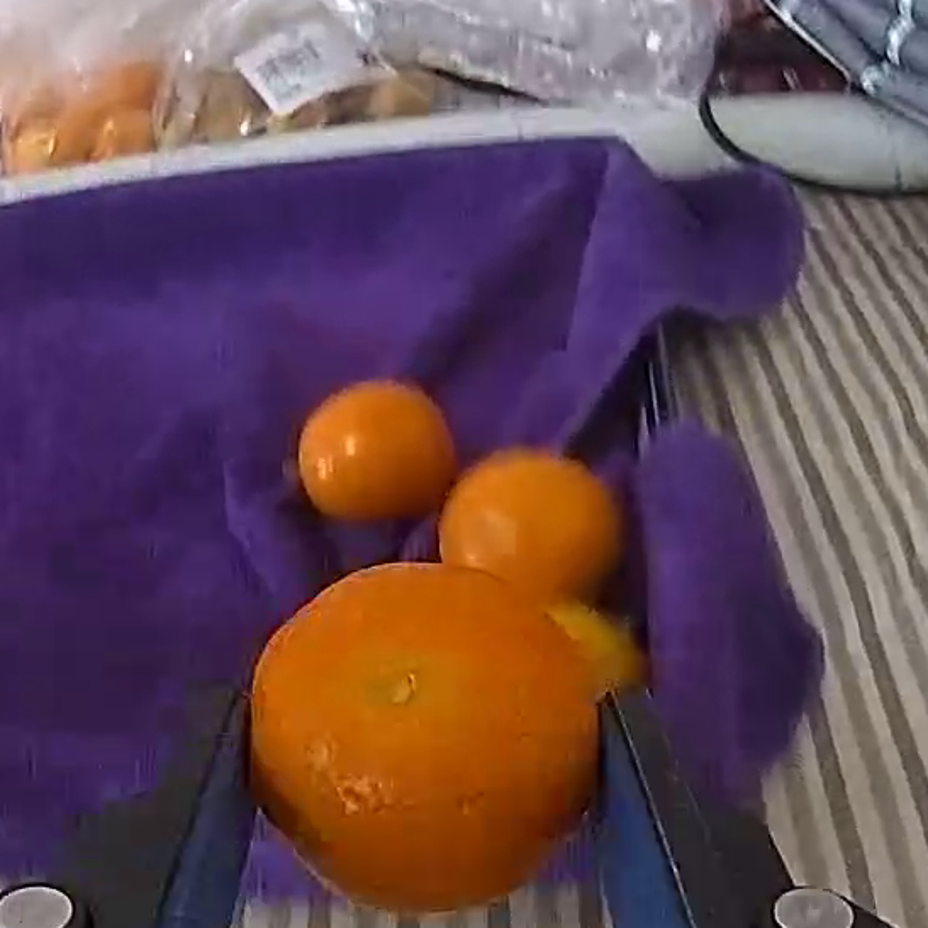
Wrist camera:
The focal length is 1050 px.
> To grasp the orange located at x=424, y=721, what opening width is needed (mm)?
About 37 millimeters.
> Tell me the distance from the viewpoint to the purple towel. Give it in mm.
About 282 millimeters.
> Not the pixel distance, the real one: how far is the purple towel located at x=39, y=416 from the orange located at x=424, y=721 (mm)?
About 212 millimeters.
